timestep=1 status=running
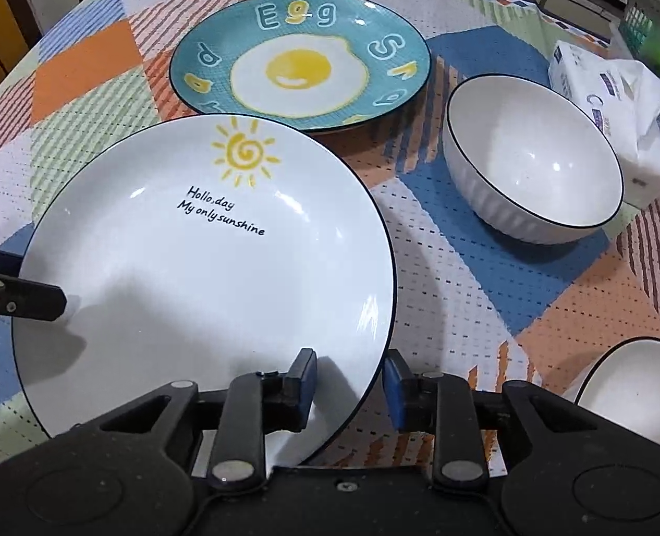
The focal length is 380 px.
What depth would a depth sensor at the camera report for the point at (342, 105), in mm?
266

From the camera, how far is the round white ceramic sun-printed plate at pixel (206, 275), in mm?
183

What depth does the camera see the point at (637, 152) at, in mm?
212

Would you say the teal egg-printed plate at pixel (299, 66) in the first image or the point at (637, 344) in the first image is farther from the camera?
teal egg-printed plate at pixel (299, 66) in the first image

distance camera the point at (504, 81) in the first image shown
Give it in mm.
216

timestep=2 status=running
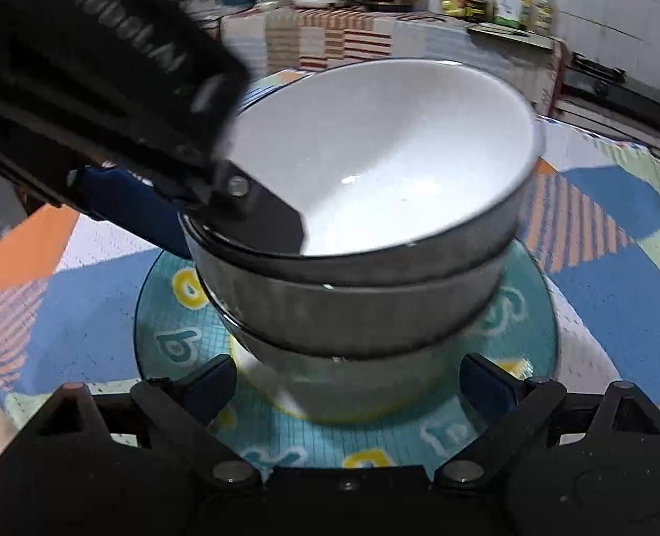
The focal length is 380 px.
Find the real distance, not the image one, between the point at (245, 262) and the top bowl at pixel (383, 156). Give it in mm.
82

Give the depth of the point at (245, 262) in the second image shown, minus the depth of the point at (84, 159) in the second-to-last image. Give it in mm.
-155

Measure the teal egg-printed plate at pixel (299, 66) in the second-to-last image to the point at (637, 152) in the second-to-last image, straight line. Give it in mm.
272

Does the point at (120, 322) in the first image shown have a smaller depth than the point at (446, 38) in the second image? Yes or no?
yes

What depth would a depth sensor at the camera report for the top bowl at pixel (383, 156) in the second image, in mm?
152

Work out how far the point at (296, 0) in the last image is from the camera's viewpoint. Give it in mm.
1363

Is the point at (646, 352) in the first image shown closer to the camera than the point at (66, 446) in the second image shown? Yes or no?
no

